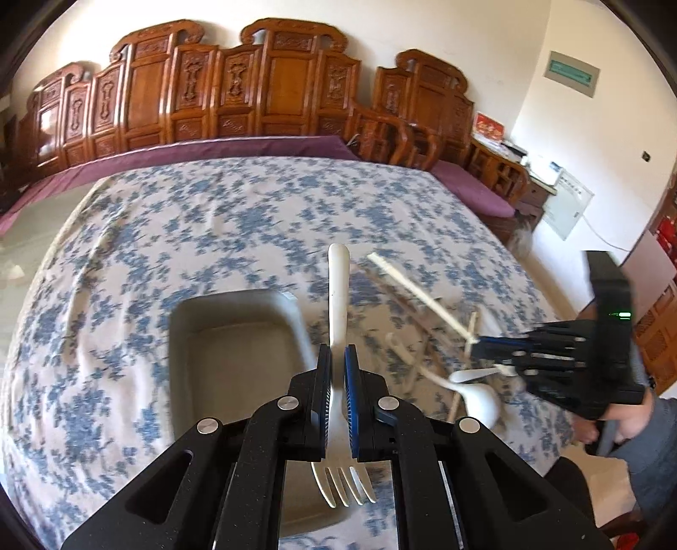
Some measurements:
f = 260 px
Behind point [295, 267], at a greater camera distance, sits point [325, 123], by 770 millimeters.
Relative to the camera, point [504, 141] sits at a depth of 1391 millimeters.
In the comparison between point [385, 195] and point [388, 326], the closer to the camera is point [388, 326].
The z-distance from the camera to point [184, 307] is 213 millimeters.
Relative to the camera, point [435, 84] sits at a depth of 1094 millimeters.
